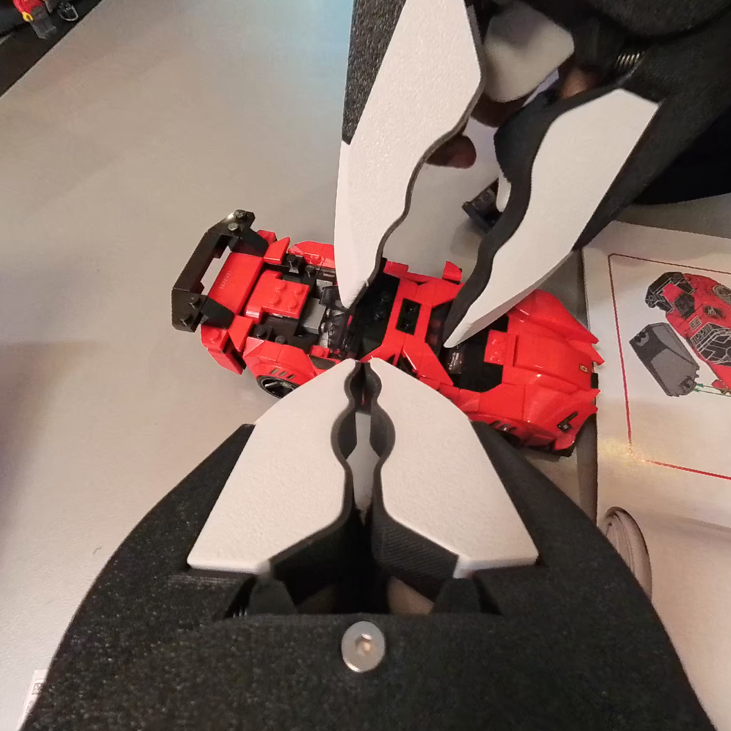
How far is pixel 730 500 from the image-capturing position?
0.143 meters

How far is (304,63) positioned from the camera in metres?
0.319

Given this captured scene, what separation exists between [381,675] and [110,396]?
17.9 centimetres

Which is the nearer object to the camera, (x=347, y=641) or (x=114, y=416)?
(x=347, y=641)

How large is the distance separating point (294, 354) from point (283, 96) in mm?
249

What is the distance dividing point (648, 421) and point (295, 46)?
0.387m

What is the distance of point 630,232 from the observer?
0.732ft

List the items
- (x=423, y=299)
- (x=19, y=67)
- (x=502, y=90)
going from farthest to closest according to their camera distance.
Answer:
(x=19, y=67), (x=423, y=299), (x=502, y=90)

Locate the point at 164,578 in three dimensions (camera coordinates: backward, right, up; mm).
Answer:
(-60, -34, -36)

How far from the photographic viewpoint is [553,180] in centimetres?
11.6

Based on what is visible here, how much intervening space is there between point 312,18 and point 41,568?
0.455m

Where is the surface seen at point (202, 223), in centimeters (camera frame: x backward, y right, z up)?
(-22.9, -9.8, 8.4)

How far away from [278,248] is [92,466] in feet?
0.411

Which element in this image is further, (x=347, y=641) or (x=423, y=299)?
(x=423, y=299)

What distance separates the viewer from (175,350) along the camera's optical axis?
0.610ft

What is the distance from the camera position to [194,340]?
189mm

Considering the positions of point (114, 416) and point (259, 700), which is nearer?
point (259, 700)

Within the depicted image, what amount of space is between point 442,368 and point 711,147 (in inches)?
8.83

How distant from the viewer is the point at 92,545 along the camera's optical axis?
14.1 centimetres

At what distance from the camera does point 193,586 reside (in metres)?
0.059

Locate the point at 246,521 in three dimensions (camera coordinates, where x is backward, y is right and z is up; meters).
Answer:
(-0.069, -0.023, -0.030)

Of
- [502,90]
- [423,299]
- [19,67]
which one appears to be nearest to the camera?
[502,90]

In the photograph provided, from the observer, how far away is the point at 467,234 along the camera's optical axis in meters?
0.224
